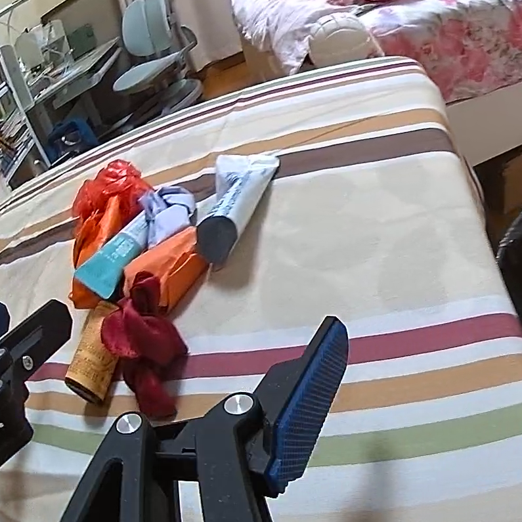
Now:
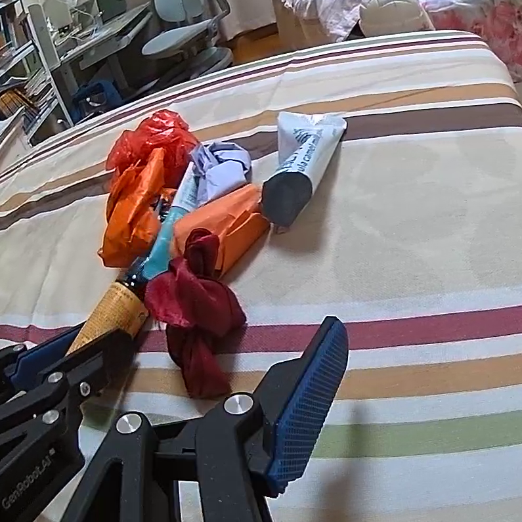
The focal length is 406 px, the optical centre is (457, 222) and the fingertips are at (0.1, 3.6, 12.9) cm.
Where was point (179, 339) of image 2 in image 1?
[131, 369]
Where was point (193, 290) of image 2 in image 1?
[137, 326]
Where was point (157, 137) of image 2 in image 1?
[113, 186]
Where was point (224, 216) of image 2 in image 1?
[166, 258]
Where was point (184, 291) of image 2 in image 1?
[130, 327]
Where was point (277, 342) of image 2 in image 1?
[215, 368]
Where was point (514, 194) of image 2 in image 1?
[425, 219]
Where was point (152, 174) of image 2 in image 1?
[110, 221]
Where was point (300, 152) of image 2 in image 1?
[227, 195]
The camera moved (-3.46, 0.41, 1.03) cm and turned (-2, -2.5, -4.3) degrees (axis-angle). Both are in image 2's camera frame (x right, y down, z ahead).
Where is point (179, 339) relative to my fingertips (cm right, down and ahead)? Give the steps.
In image 1: (131, 369)
Lens distortion: too large to triangulate
Depth by eye: about 11.8 cm
Right of the camera: about -10.1 cm
Down from the camera: about 4.3 cm
From the fingertips = (right, down, depth) - fingertips = (-10.1, 4.3, 11.8) - (0.1, 3.6, 12.9) = (-10.2, 0.7, -1.1) cm
If I closed now, would that point be between the fingertips? no
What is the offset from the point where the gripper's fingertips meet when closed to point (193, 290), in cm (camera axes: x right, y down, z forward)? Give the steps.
In image 1: (137, 326)
Lens distortion: too large to triangulate
Depth by eye: about 11.9 cm
Right of the camera: about -9.3 cm
Down from the camera: about 2.4 cm
From the fingertips = (right, down, depth) - fingertips = (-9.3, 2.4, 11.9) - (0.1, 3.6, 12.9) = (-9.4, -1.2, -1.0) cm
If I closed now, would that point be between the fingertips? no
